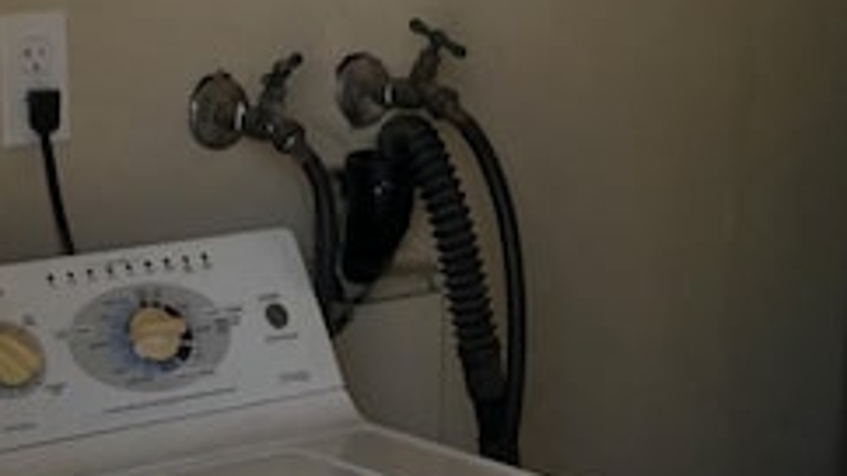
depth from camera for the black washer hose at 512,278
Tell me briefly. The estimated depth of the black washer hose at 512,278 from the camera is 3.22 m.
